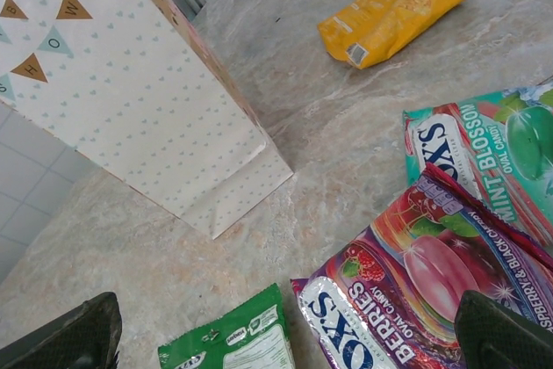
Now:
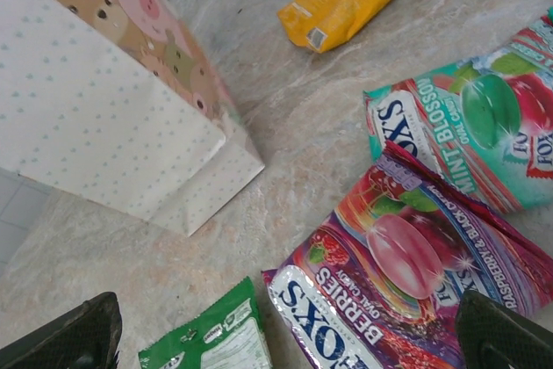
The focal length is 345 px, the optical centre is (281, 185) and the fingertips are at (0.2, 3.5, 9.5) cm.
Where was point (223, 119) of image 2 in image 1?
[259, 126]
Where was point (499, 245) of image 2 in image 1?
[540, 277]
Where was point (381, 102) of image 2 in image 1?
[422, 123]
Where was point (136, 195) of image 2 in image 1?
[174, 189]
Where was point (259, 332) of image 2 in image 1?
[285, 340]
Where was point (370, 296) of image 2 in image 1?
[404, 315]
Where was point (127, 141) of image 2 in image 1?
[179, 136]
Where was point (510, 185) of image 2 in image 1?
[552, 218]
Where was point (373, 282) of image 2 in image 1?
[408, 301]
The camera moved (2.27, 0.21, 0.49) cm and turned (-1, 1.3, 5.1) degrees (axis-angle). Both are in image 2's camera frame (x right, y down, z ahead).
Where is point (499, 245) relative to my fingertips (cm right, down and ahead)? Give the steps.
Same point in image 1: (540, 277)
Lens distortion: small
Corrected for the turn = (540, 277) rotated by (1, -1.3, -5.1) degrees = (534, 247)
Disparity in x = 534 − 499 = 35 px
Pixels from centre = 534 − 281 = 253 px
Depth = (focal length × move right − pixels from centre × move ahead) ÷ disparity = (345 × 2.27 − 253 × 0.49) ÷ 35 = (783.15 − 123.97) ÷ 35 = 659.18 ÷ 35 = 18.8 cm
Right of the camera = (x − centre x) × depth ÷ focal length = (499 − 281) × 18.8 ÷ 345 = 11.9 cm
Down from the camera = (y − centre y) × depth ÷ focal length = (245 − 185) × 18.8 ÷ 345 = 3.3 cm
From the fingertips = (right, down, depth) − fingertips = (11.9, 3.3, 18.8) − (0.2, 3.5, 9.5) = (11.7, -0.2, 9.3) cm
Between the fingers? no
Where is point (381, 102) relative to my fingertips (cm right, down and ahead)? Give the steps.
Same point in image 1: (422, 123)
Lens distortion: small
Corrected for the turn = (422, 123) rotated by (1, -1.3, -5.1) degrees = (407, 105)
Disparity in x = 407 − 381 = 26 px
Pixels from centre = 407 − 281 = 126 px
Depth = (focal length × move right − pixels from centre × move ahead) ÷ disparity = (345 × 2.27 − 126 × 0.49) ÷ 26 = (783.15 − 61.74) ÷ 26 = 721.41 ÷ 26 = 27.7 cm
Right of the camera = (x − centre x) × depth ÷ focal length = (381 − 281) × 27.7 ÷ 345 = 8.0 cm
Down from the camera = (y − centre y) × depth ÷ focal length = (102 − 185) × 27.7 ÷ 345 = -6.7 cm
From the fingertips = (right, down, depth) − fingertips = (8.0, -6.7, 27.7) − (0.2, 3.5, 9.5) = (7.8, -10.2, 18.2) cm
Between the fingers? no
